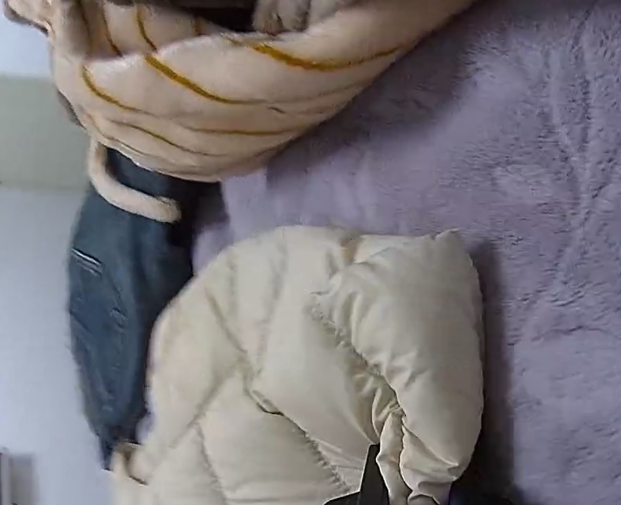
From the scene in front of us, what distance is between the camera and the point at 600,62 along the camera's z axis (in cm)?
8.5

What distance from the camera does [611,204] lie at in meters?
0.08

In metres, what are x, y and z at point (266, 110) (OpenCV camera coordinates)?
(-0.015, -0.045, 0.148)

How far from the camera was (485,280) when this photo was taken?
4.19 inches

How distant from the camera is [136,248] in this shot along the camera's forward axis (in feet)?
1.13

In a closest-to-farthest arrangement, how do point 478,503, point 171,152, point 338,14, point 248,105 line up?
point 478,503
point 338,14
point 248,105
point 171,152

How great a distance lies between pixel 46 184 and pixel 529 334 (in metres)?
3.05

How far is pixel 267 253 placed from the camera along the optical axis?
18.0 centimetres

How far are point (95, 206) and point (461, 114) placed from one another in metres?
0.35

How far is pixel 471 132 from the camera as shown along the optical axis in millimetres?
118

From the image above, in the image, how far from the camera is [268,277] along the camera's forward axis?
174 millimetres

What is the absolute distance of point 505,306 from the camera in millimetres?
100

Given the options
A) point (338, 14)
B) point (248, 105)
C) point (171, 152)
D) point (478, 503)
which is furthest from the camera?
point (171, 152)

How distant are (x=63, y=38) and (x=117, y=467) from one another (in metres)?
0.32

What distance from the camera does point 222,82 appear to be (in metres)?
0.13

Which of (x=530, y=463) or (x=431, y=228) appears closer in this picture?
(x=530, y=463)

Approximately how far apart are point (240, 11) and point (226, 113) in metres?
0.05

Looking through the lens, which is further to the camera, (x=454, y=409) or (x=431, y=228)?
(x=431, y=228)

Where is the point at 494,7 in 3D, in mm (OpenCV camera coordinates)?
(46, -71, 113)

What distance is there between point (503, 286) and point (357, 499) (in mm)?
57

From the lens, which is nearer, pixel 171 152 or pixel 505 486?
pixel 505 486

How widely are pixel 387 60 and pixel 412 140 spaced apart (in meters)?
0.03

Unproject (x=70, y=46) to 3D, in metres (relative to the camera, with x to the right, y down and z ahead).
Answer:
(-0.102, -0.087, 0.165)
